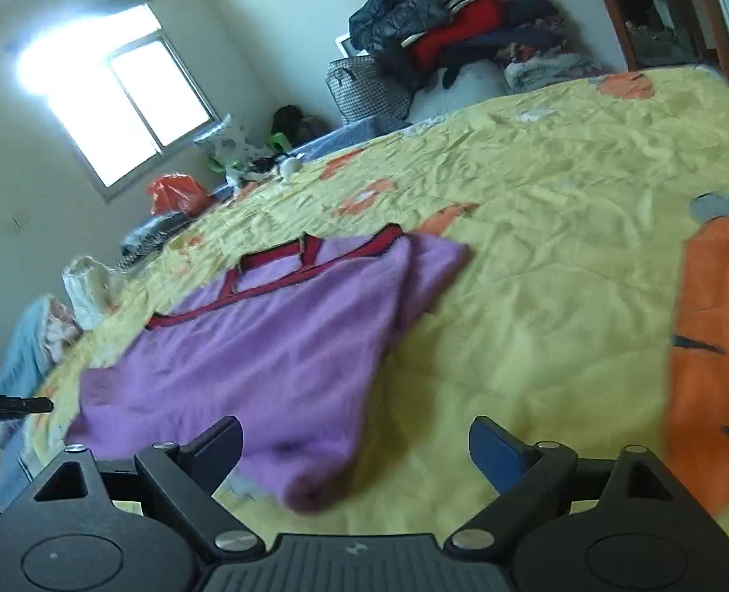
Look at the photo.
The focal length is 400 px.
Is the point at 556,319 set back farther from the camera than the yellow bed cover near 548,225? No
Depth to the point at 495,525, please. About 6 cm
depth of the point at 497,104 About 63 cm
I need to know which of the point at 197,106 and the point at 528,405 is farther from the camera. The point at 197,106
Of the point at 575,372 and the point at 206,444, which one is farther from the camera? The point at 575,372
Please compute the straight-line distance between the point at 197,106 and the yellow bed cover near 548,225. About 310 cm
